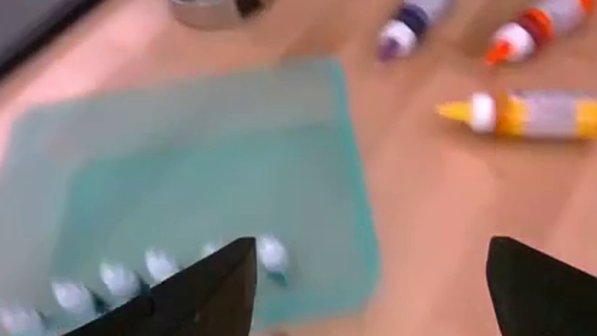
### Check: the spot at pixel (283,290) nearer than 30 inches to camera? Format: JSON
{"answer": true}

### I need to know which is nearer the camera, the spot at pixel (563,240) or the spot at pixel (191,9). Format: JSON
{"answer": "spot at pixel (563,240)"}

### Estimate the camera's range to the spot at pixel (235,33). (Unit: inches) Format: JSON
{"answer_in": 19.3}

### For this image, determine the depth of the spot at pixel (287,211). (Unit: inches) Format: JSON
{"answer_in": 14.2}

### What is the depth value of the spot at pixel (299,306)? (Unit: inches) Format: JSON
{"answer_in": 12.4}

### Distance from camera to the spot at pixel (130,264): does it exceed 18 inches? Format: JSON
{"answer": false}

